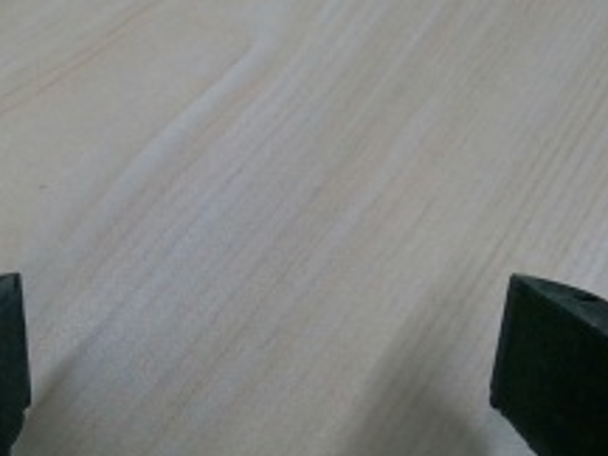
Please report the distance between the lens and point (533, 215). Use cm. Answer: 13.6 centimeters from the camera.
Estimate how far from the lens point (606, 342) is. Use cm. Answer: About 7.8 centimeters.
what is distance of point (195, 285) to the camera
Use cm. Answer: It's 11.5 centimeters away.
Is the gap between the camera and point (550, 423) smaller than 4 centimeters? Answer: nope
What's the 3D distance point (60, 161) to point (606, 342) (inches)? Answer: I'd say 4.0 inches.
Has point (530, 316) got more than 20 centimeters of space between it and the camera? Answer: nope
